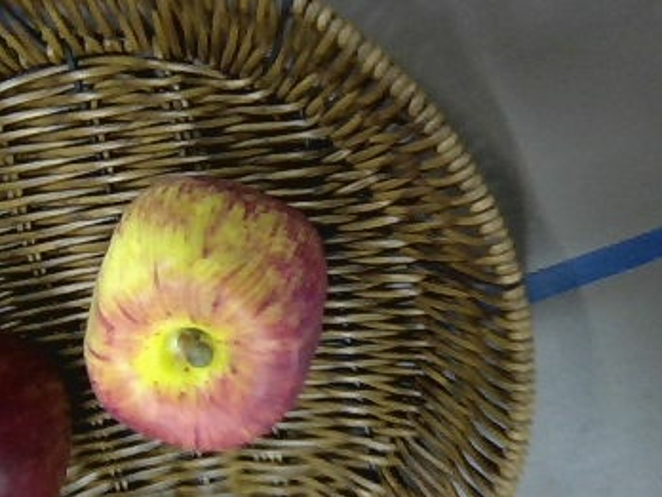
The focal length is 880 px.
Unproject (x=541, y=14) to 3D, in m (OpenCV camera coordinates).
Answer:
(0.058, -0.065, 0.240)

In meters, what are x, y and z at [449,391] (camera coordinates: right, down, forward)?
(0.036, 0.043, 0.265)

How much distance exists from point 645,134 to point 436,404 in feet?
0.34

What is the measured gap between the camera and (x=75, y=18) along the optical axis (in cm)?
25.6

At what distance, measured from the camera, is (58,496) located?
0.28 meters

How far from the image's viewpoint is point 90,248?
27.9 centimetres

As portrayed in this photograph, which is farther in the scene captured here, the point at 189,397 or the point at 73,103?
the point at 73,103

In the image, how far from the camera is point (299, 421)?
0.933ft

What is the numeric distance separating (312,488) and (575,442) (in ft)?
0.28

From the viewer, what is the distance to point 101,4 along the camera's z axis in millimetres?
252

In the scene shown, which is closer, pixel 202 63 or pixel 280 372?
pixel 280 372

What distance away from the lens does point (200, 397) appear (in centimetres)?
23.3

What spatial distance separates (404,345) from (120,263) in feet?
0.29

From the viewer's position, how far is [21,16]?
258 mm

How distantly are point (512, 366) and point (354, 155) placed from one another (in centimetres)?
7.5

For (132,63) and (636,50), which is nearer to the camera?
(636,50)

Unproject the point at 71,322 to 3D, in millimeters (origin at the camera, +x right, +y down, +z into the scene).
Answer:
(-80, 23, 286)

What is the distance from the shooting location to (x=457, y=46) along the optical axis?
0.803 ft

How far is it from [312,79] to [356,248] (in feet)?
0.18

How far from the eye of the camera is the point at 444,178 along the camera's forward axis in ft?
0.78

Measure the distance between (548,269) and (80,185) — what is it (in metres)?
0.14
